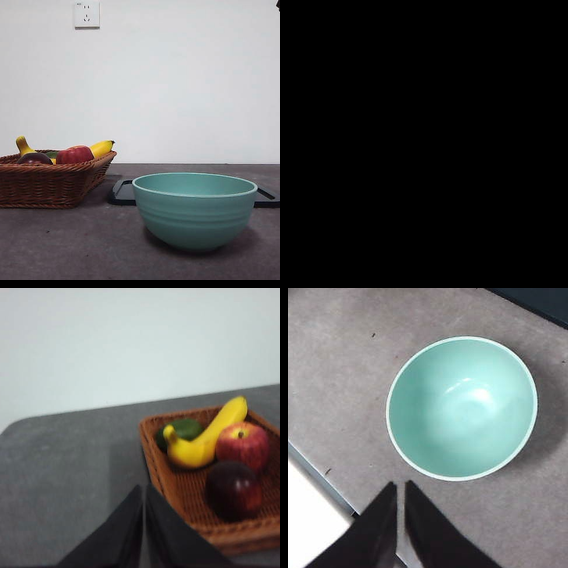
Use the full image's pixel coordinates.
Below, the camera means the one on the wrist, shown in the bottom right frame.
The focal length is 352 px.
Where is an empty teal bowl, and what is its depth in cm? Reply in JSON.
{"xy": [462, 408], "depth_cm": 33.3}
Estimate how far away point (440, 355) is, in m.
0.32
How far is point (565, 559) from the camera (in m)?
0.27
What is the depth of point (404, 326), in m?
0.39
